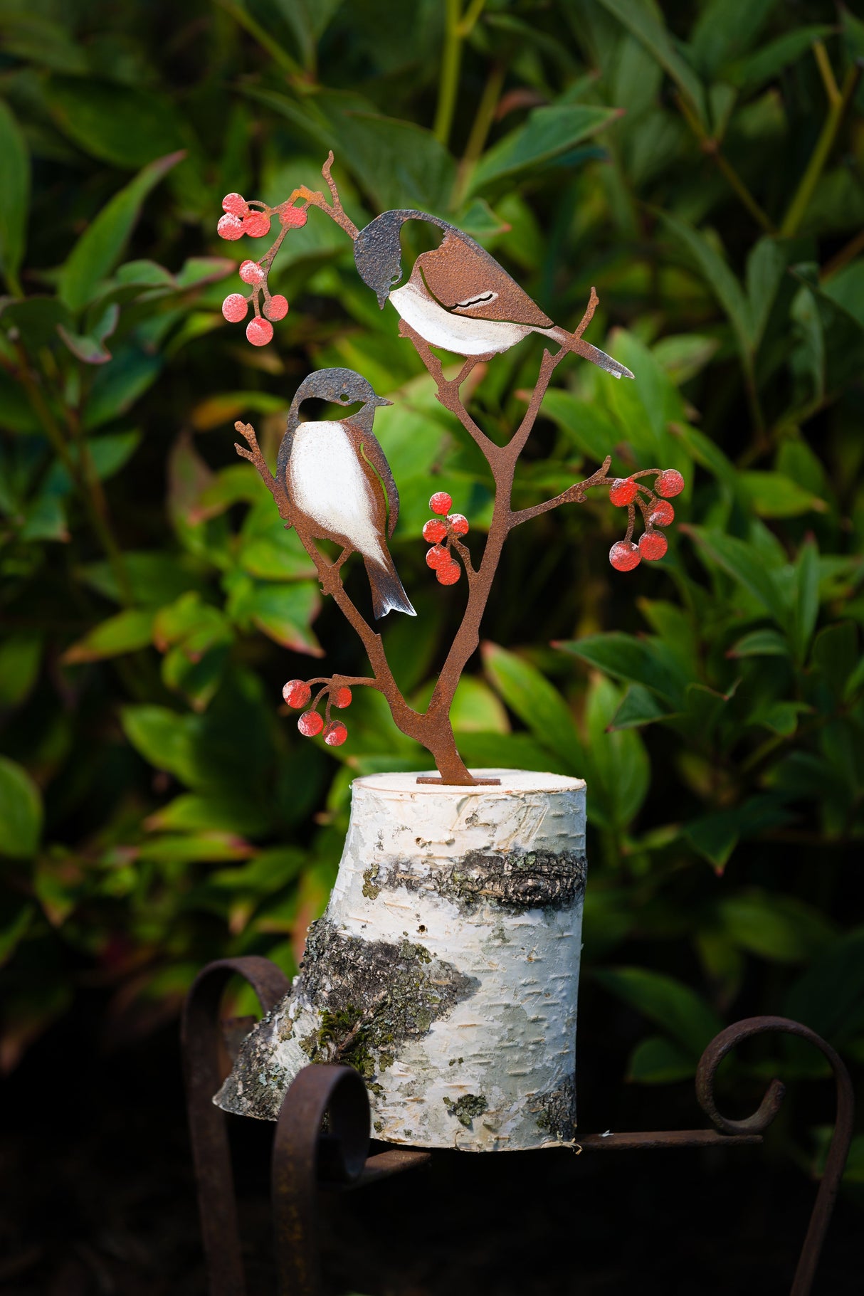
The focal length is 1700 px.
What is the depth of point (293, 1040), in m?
0.767
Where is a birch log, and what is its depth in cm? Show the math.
Position in the image: (442, 967)
Endpoints: (377, 1136), (519, 770)
Size in the image = √((519 − 377)² + (1136 − 770)²) = 393 px
Actual size ≈ 17.2 cm
Depth = focal length × actual size / size in the image = 1700 × 17.2 / 393 = 74.4 cm
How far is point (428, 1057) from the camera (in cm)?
74.0
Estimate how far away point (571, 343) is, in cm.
77.5
